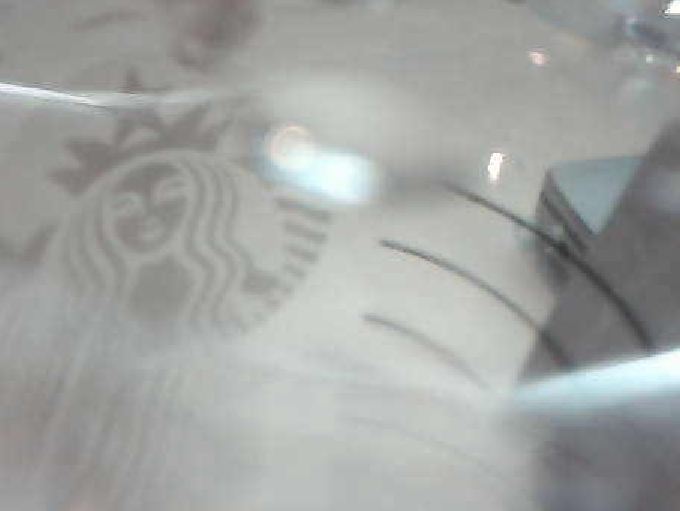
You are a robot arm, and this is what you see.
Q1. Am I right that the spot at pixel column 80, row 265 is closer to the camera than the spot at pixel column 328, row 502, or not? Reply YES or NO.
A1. NO

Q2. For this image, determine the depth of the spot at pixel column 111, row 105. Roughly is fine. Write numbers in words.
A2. twenty-three centimetres

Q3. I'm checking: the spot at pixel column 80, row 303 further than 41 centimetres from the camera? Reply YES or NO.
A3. NO

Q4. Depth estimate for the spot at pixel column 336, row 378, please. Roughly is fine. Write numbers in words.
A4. fifteen centimetres

